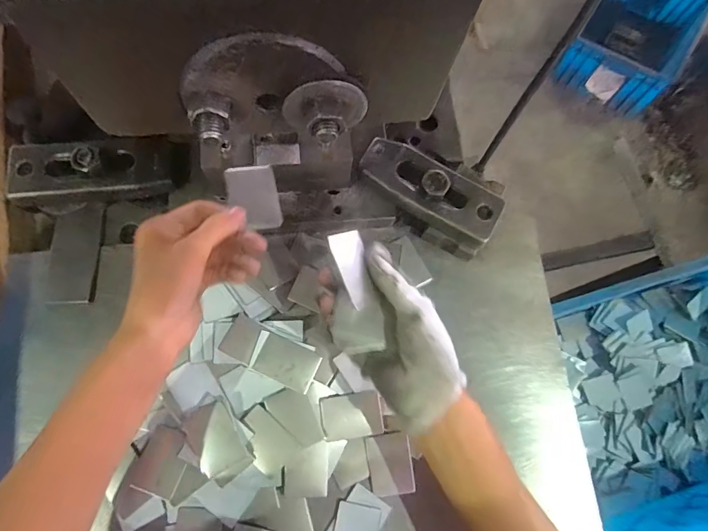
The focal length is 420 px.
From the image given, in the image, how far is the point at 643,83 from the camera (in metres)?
1.29

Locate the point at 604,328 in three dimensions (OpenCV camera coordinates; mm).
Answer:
(364, 93, 625)

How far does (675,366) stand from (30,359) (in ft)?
2.60

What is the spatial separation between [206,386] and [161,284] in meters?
0.12

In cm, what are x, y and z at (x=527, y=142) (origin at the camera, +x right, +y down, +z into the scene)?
(57.2, -40.7, 143.3)

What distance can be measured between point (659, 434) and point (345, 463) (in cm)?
50.9

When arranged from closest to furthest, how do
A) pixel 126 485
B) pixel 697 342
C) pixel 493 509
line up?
pixel 493 509, pixel 126 485, pixel 697 342

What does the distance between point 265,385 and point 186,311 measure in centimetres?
10.6

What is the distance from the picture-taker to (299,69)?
0.17 meters

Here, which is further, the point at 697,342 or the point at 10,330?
the point at 697,342

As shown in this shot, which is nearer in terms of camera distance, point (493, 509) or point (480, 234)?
point (493, 509)

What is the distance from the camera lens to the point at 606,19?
1.42 metres

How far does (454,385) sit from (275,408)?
14.9cm

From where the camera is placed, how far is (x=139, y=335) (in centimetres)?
24.3

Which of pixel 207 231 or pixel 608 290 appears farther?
pixel 608 290

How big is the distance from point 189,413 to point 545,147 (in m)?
1.41

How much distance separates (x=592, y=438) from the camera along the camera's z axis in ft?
1.93

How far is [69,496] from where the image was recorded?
0.749 ft

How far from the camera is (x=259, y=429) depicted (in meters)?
0.33

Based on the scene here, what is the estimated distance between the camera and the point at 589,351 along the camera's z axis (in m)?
0.62

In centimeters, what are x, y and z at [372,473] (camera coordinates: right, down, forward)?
(1.5, 17.0, 33.8)

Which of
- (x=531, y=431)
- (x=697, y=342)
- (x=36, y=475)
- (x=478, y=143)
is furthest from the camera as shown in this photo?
(x=478, y=143)

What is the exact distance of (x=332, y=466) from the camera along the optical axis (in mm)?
335
